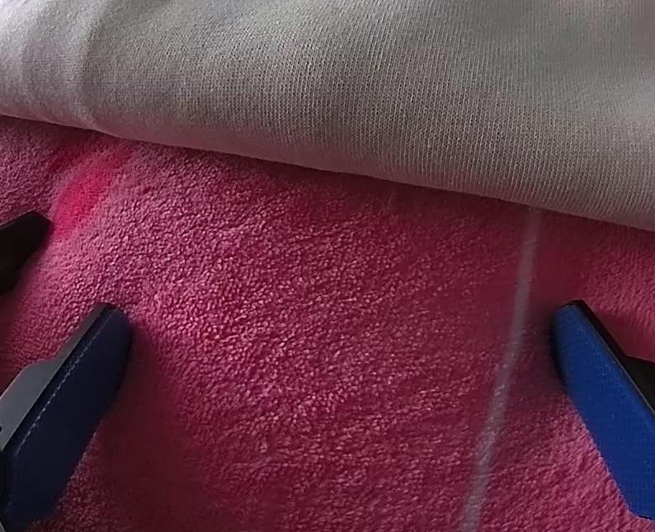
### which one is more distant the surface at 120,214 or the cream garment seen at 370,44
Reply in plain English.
In this photo, of the surface at 120,214 and the cream garment seen at 370,44, the more distant one is the surface at 120,214.

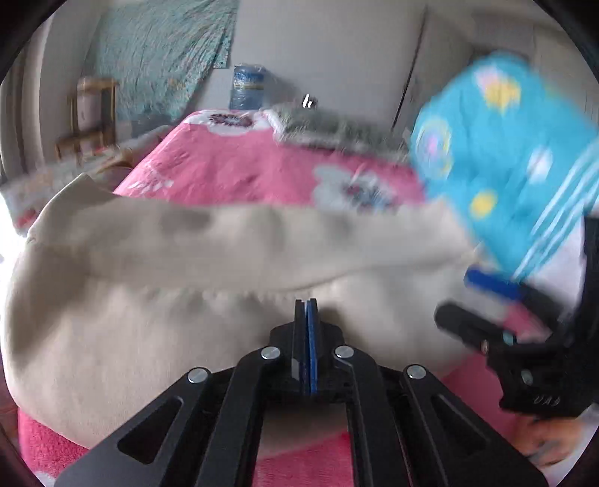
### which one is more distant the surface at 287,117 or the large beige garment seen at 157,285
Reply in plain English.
In this photo, of the surface at 287,117 and the large beige garment seen at 157,285, the more distant one is the surface at 287,117.

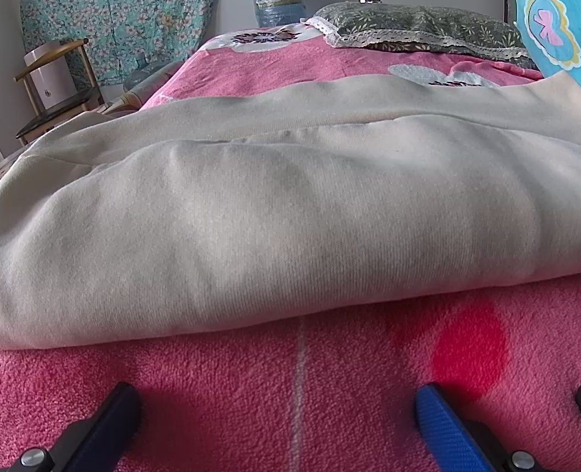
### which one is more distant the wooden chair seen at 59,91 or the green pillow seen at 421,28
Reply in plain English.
In this photo, of the wooden chair seen at 59,91 and the green pillow seen at 421,28, the more distant one is the wooden chair.

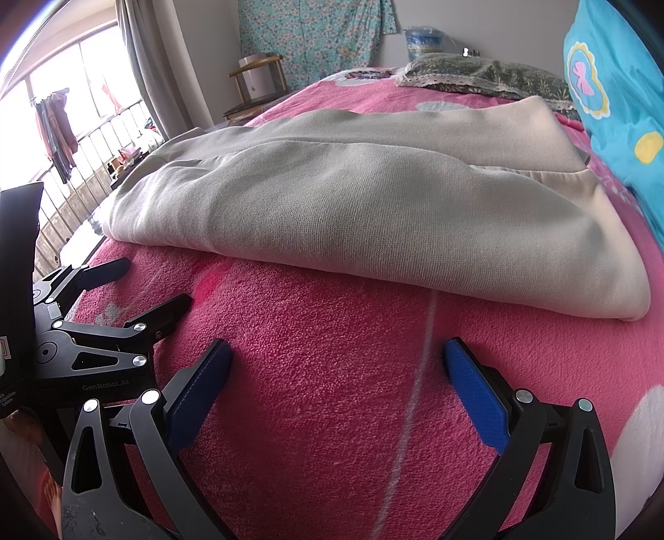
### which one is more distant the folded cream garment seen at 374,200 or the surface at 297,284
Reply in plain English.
In this photo, of the folded cream garment seen at 374,200 and the surface at 297,284, the more distant one is the surface at 297,284.

